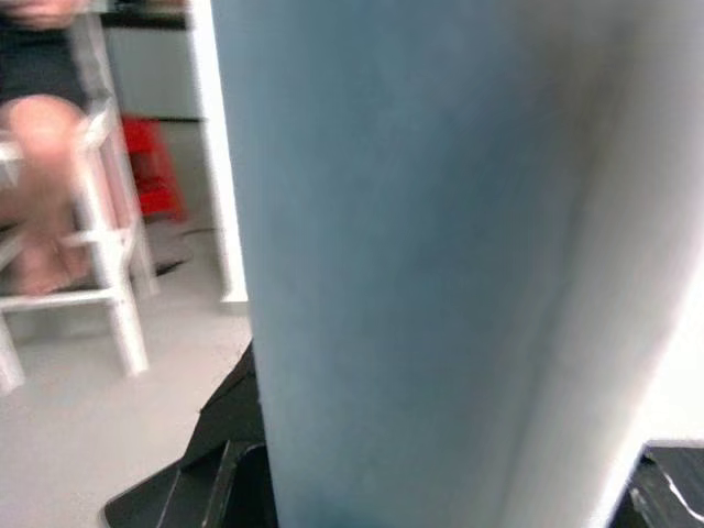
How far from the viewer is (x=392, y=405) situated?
60 mm

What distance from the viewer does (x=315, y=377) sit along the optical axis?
0.203 ft

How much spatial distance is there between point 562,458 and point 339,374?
1.33 inches

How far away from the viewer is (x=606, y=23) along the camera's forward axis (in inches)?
1.89

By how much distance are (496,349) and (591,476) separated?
27 millimetres

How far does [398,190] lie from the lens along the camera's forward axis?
5.4 cm

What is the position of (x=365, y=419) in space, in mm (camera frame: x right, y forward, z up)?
(2, 62, -22)

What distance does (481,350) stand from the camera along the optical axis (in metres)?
0.060

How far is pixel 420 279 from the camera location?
5.7 cm

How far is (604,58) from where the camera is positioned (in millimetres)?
48

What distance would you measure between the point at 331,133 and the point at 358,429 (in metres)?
0.041

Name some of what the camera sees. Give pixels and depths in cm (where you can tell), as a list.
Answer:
- white stool [109, 262]
- leg [440, 264]: 5.6 cm

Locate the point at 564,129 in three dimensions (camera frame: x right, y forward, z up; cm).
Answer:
(2.4, 5.0, 1.5)

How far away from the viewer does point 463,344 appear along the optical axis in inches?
2.39
